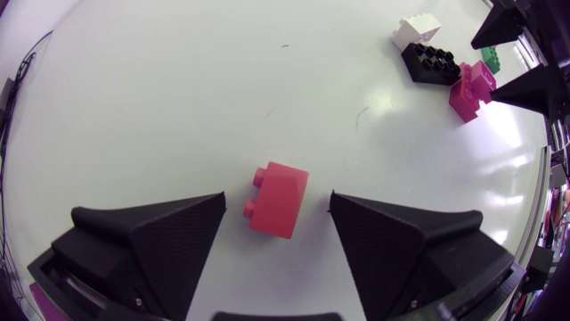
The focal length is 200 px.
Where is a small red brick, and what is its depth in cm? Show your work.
Position in the image: (278, 200)
Edges: (264, 233), (284, 165)
Span in pixels = √((284 - 264)² + (233 - 165)²) = 71 px
Physical span ≈ 3.1 cm
Depth = focal length × physical span / span in pixels = 200 × 3.1 / 71 = 8.7 cm
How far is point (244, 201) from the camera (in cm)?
11.6
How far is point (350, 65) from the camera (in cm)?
14.2
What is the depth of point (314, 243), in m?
0.110
